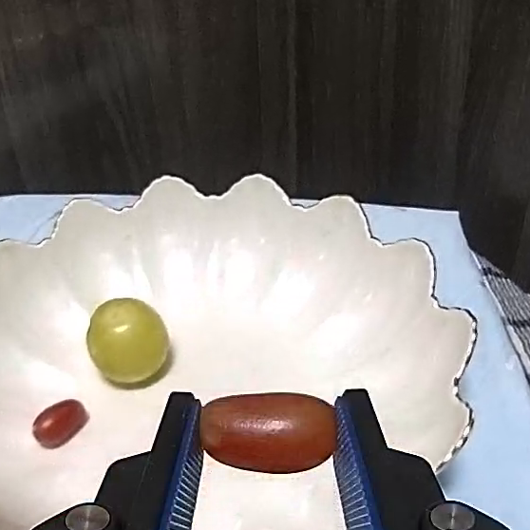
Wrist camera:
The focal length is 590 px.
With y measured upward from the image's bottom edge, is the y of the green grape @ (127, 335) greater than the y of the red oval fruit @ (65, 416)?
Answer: yes
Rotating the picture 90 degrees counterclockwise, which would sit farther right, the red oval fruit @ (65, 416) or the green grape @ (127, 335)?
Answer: the red oval fruit
